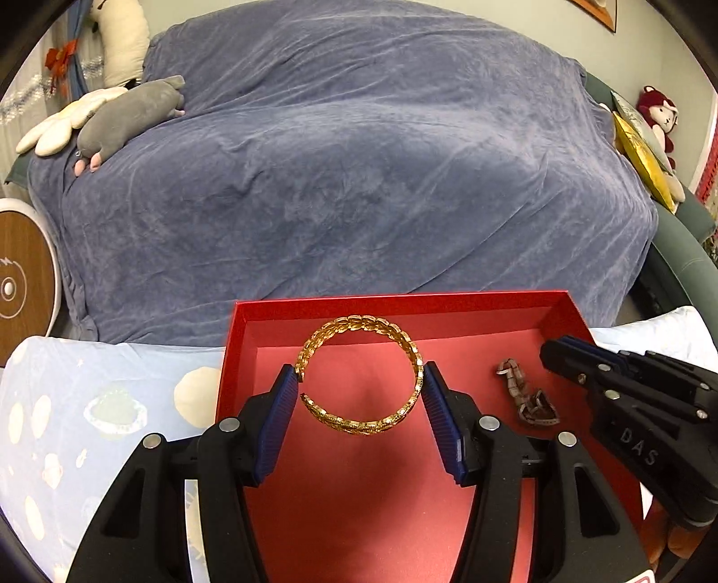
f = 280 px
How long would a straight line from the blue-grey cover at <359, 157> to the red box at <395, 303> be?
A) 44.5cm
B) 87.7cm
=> A
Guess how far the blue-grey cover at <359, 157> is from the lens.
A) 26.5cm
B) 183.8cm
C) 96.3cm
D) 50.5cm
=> D
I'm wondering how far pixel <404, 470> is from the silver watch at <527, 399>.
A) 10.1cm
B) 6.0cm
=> A
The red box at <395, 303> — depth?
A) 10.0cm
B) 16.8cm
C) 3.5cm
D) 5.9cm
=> B
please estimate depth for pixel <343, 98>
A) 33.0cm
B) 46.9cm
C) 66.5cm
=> C
